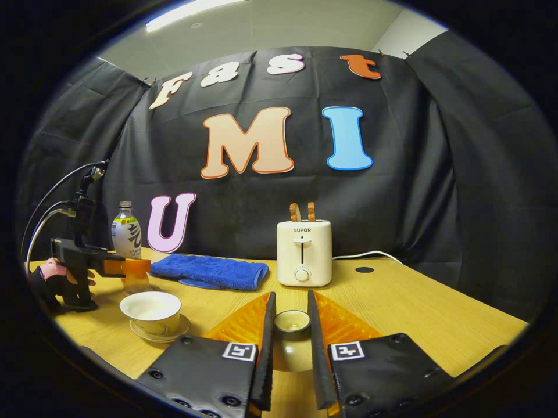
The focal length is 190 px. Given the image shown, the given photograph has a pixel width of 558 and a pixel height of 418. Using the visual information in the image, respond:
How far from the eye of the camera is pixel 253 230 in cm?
73.6

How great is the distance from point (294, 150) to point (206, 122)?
444mm

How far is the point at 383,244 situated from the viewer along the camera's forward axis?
0.571 m

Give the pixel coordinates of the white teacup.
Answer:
(151, 310)

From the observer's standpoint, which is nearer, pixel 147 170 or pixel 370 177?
pixel 370 177

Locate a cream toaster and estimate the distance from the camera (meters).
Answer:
(304, 252), 0.396 meters

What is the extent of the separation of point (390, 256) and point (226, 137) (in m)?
0.821

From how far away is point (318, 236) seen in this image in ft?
1.282

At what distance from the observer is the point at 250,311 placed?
0.107 metres

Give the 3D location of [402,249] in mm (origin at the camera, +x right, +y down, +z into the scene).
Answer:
(426, 158, 527)

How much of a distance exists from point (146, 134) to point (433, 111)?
1396mm

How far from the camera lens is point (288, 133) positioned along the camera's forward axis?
0.665 m

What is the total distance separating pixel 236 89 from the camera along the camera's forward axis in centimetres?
71.1

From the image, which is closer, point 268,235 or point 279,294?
point 279,294

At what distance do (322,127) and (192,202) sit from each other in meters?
0.643

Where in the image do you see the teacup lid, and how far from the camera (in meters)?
(292, 325), 0.100 meters

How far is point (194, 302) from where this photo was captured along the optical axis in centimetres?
30.9

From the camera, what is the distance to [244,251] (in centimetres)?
75.3

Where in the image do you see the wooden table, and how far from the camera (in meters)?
[415, 307], 0.216 meters

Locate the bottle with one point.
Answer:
(126, 235)

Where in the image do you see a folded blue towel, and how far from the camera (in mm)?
(209, 271), 432 mm

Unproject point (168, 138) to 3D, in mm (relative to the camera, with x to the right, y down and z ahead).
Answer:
(-561, -400, 750)
